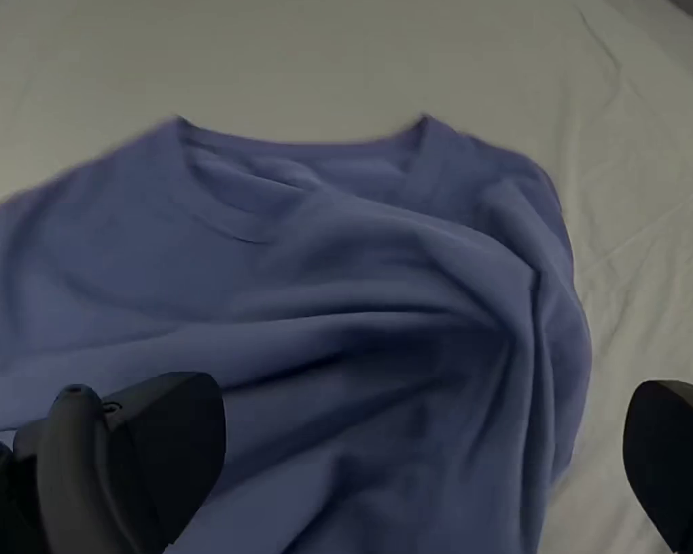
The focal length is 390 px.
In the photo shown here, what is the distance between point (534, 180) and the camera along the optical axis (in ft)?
0.781

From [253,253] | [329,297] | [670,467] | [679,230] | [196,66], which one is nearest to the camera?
[670,467]

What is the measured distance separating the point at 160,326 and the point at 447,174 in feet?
0.627

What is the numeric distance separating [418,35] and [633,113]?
0.790 ft

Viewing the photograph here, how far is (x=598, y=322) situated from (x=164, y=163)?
0.290 m

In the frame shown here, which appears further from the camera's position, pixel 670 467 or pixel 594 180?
pixel 594 180

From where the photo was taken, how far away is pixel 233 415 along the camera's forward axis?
0.157 metres

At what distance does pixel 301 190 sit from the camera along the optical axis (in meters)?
0.209

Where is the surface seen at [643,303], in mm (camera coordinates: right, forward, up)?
(191, 202, -26)

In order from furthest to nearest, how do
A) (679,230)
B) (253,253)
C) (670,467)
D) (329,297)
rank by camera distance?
(679,230) > (253,253) > (329,297) > (670,467)

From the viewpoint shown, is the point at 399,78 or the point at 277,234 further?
the point at 399,78

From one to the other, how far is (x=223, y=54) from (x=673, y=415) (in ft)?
1.235

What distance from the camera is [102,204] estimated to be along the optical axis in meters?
0.218

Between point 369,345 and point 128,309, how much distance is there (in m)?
0.123

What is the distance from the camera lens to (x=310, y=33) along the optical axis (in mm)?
316

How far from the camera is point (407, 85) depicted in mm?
284

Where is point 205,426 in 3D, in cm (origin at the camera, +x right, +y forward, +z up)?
(-3.5, 8.9, -3.7)

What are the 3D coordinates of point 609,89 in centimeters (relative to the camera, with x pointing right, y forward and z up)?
(27.2, 30.3, 19.2)

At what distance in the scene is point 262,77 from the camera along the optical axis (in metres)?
0.282

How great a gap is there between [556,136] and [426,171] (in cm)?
12.9

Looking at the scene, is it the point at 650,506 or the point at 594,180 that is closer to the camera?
the point at 650,506

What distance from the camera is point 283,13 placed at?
0.337 meters

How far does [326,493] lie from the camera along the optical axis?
5.73 inches
